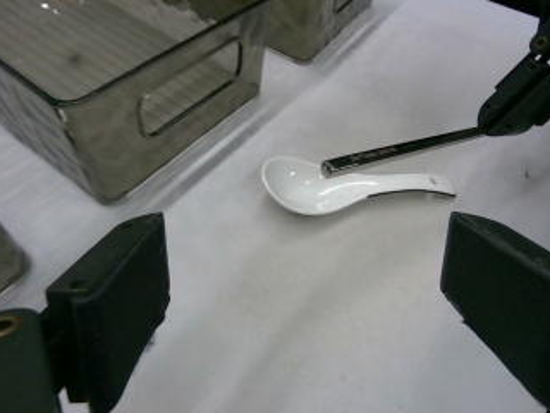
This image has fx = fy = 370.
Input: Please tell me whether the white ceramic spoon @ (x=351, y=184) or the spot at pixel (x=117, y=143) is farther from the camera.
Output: the white ceramic spoon @ (x=351, y=184)
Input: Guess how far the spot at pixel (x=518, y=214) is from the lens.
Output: about 25.1 cm
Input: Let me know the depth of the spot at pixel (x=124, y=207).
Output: about 22.0 cm
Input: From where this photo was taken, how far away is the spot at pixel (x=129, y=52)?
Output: about 30.2 cm
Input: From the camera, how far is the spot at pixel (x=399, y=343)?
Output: about 19.1 cm
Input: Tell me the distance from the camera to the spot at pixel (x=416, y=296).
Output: about 20.7 cm
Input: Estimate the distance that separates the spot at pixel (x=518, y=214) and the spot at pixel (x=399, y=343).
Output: about 13.4 cm
